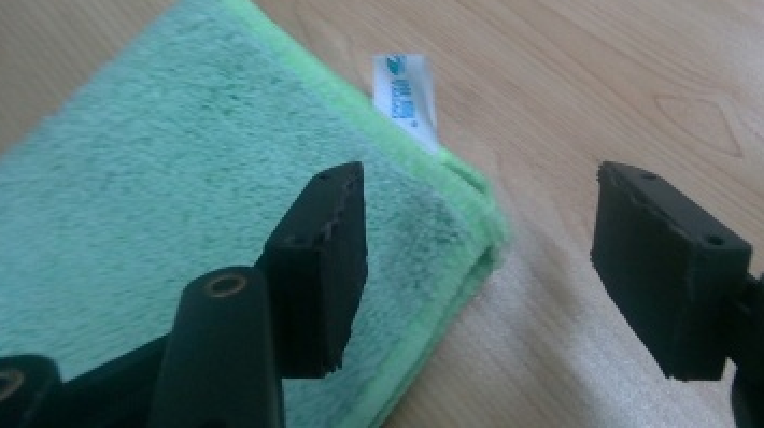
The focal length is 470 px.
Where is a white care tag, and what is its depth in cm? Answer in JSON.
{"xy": [405, 87], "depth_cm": 15.3}
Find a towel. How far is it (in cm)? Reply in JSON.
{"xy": [140, 194], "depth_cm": 13.7}
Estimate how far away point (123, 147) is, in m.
0.143
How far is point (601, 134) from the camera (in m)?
0.147
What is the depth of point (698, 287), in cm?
6.8
